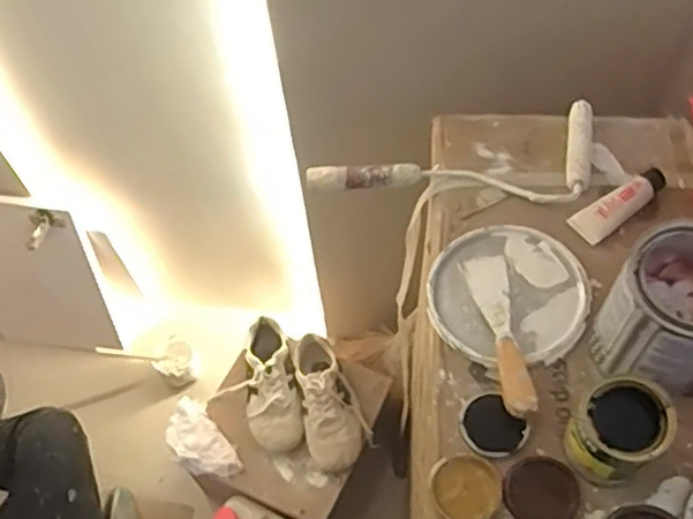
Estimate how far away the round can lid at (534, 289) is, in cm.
68.9
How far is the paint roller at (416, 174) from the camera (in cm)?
77.5
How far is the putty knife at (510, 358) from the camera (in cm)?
65.9
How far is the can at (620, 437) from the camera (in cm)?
58.4
